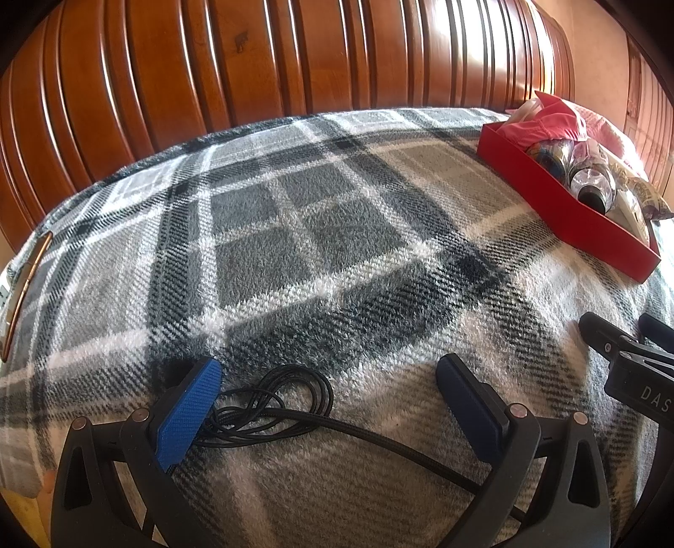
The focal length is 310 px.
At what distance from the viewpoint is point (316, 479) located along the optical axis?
94mm

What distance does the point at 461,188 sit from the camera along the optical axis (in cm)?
19.6

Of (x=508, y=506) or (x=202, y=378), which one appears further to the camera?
(x=202, y=378)

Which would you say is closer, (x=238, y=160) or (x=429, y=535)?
(x=429, y=535)

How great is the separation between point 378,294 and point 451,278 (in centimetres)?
3.8

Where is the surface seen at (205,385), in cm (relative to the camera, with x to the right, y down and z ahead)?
(-4.5, 3.3, 9.4)

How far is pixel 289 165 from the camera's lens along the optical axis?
227 mm

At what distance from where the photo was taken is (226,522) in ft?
0.269

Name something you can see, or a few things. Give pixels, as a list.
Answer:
- coiled black cable [286,404]
- ribbed wooden headboard [274,63]

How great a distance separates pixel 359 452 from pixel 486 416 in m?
0.049

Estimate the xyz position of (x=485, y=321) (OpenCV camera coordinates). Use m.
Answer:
(0.065, 0.017, 0.132)

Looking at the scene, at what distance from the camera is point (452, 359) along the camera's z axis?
10.6cm

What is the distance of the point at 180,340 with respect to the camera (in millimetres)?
128

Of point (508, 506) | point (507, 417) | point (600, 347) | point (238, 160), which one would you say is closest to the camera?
point (508, 506)

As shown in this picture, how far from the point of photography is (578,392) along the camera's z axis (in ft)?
0.344

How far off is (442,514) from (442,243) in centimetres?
13.0

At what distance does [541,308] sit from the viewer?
0.436 ft

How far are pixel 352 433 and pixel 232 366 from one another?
0.055 meters
